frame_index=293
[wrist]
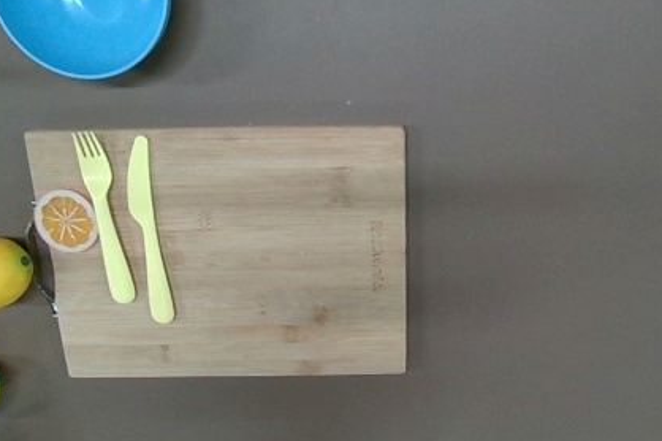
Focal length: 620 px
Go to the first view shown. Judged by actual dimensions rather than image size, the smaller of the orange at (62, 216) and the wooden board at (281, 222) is the orange.
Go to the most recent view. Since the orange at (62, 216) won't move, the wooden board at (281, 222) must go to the left in the image to meet it.
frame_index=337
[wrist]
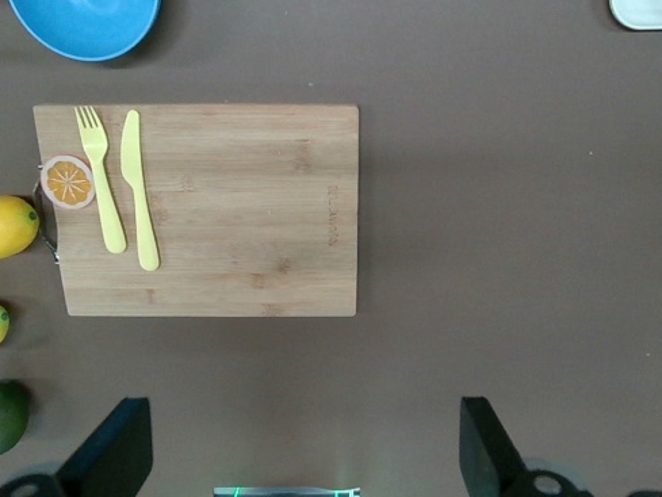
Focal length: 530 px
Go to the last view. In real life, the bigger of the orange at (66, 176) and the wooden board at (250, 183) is the wooden board.
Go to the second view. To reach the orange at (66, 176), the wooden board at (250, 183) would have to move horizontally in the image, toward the left.
